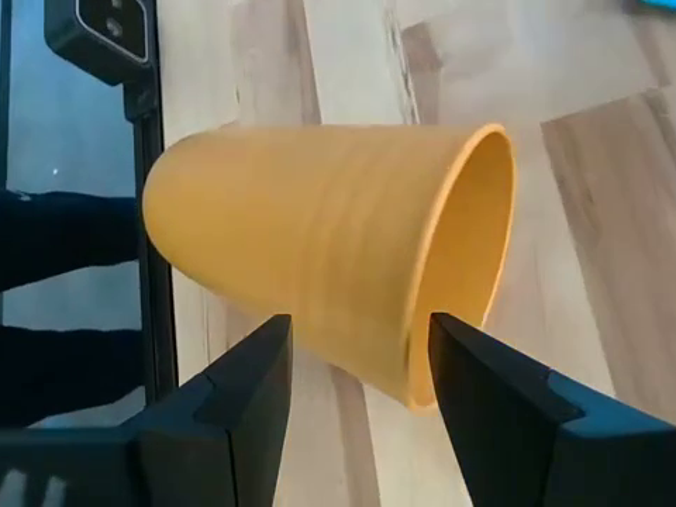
Operator: What is the direct line distance between pixel (337, 255) and the amber-brown cup located at (314, 254)?
Robot: ~0.8 centimetres
Operator: Which one is more in the foreground, the amber-brown cup located at (314, 254) or pixel (148, 395)?
Robot: the amber-brown cup located at (314, 254)
Operator: Which one is closer to the lens, pixel (359, 416) or pixel (210, 228), in this image?
Robot: pixel (210, 228)
Operator: I need to know if pixel (496, 369) is closer than 6 centimetres to the camera. Write 1 for yes and 0 for no.
Robot: 0
Operator: Which is farther away in this picture, pixel (337, 255) or pixel (430, 48)?
Robot: pixel (430, 48)
Operator: the depth at pixel (289, 480)?
Robot: ~18.6 centimetres
Operator: Next, the distance between pixel (210, 228) and pixel (430, 48).
Robot: ~12.4 centimetres
